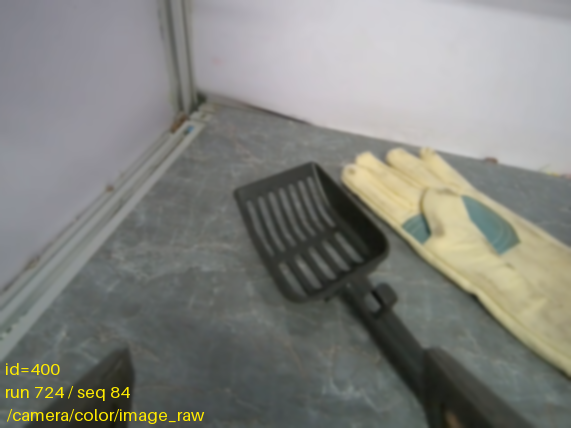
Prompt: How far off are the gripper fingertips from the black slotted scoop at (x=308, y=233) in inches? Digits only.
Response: 7.3

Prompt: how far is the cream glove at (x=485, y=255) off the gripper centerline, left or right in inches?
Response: 7.2 to the right

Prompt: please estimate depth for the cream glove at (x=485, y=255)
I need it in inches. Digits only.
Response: 10.1

